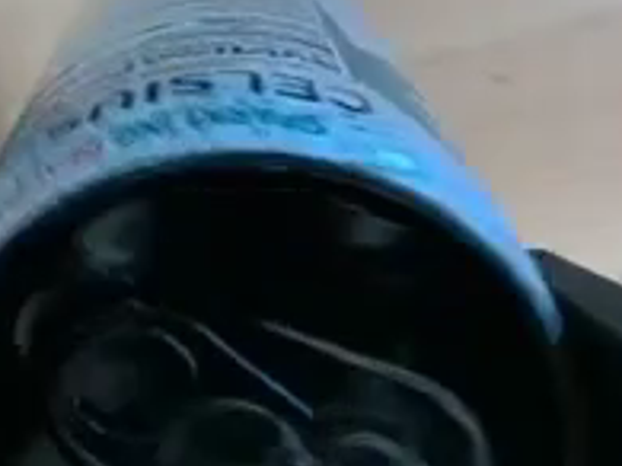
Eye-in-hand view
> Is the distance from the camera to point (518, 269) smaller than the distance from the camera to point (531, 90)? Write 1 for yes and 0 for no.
1
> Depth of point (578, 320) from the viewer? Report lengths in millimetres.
94 millimetres
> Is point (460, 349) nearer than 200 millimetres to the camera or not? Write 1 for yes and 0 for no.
1
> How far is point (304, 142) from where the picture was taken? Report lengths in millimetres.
79 millimetres
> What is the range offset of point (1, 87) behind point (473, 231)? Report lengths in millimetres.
163 millimetres
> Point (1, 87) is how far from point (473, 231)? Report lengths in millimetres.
188 millimetres
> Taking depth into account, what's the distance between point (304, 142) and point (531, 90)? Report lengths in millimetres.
169 millimetres
